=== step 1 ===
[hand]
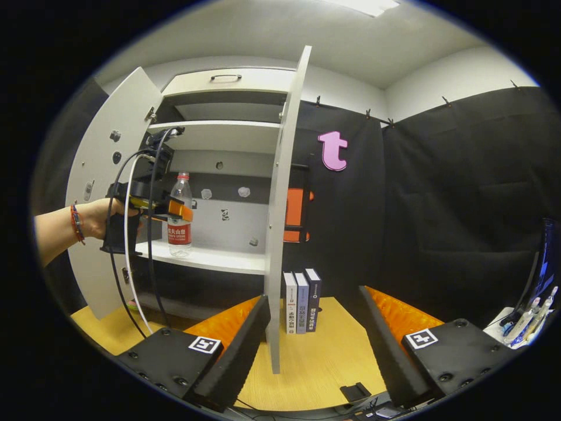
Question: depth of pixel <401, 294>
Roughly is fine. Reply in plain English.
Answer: About 0.83 m from the camera.

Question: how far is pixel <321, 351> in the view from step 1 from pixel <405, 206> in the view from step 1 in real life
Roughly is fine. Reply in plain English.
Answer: Around 0.97 m, point to point.

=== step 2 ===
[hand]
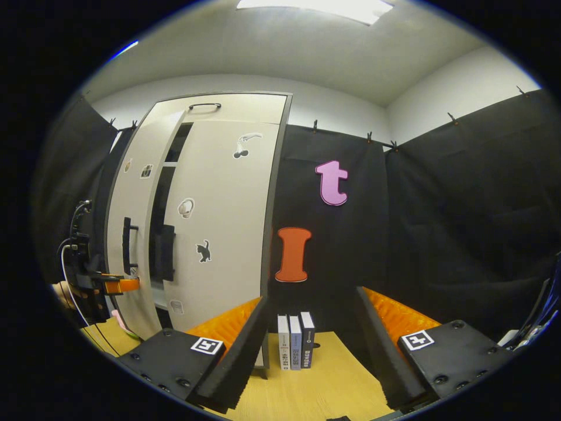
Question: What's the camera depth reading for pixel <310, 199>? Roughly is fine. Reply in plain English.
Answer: 1.01 m.

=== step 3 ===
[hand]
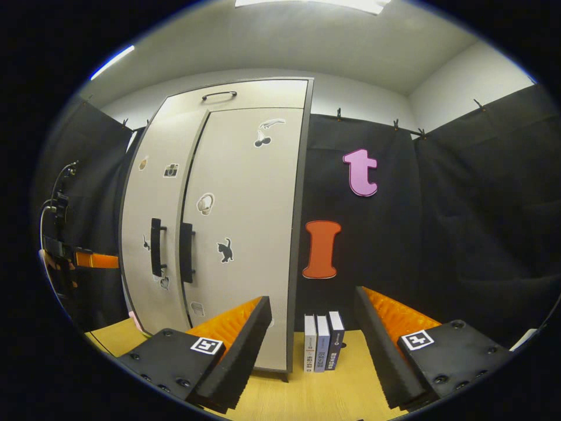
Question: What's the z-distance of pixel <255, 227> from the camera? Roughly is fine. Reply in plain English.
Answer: 0.39 m, roughly.

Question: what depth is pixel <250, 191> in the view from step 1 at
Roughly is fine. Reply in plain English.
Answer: About 0.78 m.

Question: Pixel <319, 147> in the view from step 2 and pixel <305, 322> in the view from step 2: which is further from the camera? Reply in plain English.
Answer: It's pixel <319, 147> in the view from step 2.

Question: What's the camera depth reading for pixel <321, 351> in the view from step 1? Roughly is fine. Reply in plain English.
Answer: Depth: 0.46 m.

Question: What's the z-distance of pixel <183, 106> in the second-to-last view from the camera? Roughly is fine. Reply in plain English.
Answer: Around 0.54 m.

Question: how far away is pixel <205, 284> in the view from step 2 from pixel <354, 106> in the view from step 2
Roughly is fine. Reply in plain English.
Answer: My estimate is 2.57 m.

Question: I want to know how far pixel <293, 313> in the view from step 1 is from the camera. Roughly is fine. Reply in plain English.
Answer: 0.57 m.

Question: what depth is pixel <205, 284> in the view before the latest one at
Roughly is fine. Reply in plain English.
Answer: Approximately 0.40 m.

